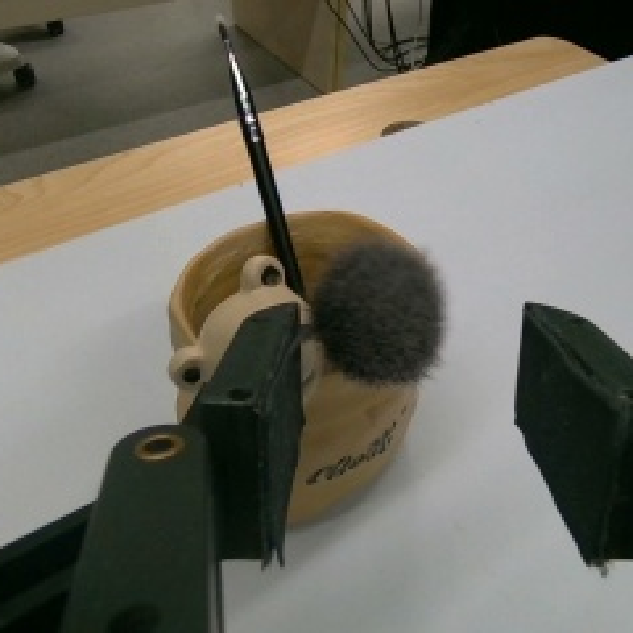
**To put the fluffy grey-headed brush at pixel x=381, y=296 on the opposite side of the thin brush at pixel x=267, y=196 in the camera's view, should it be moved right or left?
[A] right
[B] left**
[B]

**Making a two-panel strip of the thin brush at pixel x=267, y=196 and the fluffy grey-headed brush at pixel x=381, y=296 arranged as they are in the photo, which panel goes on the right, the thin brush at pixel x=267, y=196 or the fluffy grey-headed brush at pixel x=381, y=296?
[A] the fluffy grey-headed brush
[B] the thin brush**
[A]

